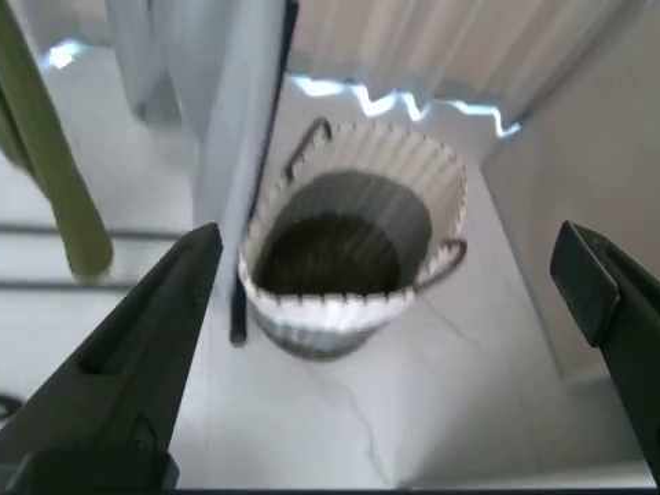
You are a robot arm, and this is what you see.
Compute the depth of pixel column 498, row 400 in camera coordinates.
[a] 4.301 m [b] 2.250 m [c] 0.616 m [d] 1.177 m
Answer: d
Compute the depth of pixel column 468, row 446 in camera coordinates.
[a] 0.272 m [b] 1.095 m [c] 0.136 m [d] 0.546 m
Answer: b
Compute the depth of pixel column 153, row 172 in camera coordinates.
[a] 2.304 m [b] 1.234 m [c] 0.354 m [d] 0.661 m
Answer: b
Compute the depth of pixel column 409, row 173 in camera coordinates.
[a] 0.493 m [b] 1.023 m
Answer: b
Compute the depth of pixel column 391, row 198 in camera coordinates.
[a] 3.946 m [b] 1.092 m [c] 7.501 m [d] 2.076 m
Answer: b
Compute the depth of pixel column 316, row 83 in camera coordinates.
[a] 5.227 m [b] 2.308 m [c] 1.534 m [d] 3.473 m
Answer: c
